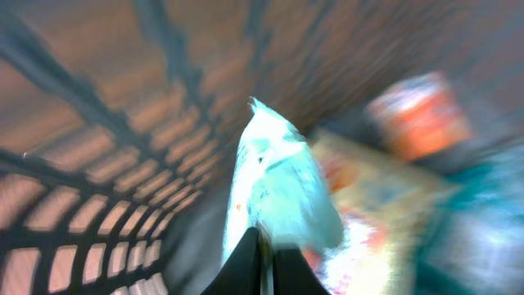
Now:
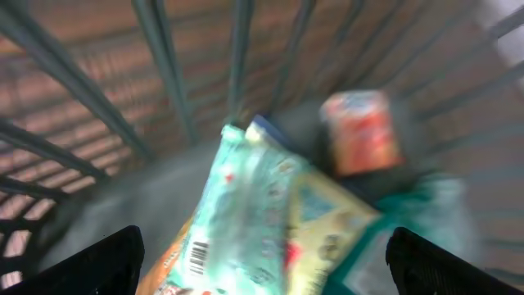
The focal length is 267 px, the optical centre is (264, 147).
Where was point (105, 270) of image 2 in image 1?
on the gripper
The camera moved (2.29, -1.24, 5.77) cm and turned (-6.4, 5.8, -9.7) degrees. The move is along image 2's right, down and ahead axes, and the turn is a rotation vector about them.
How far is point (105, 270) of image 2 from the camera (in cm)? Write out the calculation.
Same point in image 1: it moves with the camera, so can't triangulate
Depth ≈ 7.8 cm
